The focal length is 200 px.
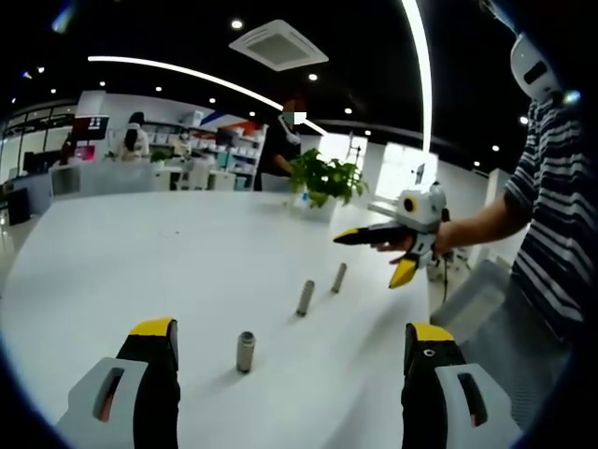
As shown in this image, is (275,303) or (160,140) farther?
(160,140)

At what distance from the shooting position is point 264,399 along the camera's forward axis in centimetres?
13.6

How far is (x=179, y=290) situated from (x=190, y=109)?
5.371 m

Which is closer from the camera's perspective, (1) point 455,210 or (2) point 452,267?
(2) point 452,267

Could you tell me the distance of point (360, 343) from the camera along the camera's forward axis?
232 millimetres

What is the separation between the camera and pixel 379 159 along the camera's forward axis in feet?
14.360

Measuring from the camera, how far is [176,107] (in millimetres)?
3509

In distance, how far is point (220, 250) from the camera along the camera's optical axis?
42.5 cm

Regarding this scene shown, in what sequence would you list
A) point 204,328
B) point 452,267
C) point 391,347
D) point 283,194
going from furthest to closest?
point 452,267
point 283,194
point 391,347
point 204,328

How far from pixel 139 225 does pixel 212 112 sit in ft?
17.078

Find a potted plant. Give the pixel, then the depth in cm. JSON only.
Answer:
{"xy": [324, 179], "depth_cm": 86.7}

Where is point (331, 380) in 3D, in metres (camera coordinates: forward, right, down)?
(0.171, 0.039, 0.163)

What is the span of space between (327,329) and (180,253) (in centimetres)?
31.6

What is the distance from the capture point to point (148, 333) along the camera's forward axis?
0.068 meters

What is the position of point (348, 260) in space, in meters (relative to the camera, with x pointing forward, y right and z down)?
(0.517, 0.141, 0.077)

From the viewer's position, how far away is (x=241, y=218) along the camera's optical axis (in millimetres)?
700

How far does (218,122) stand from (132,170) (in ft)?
15.151

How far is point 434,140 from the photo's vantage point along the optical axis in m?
3.146
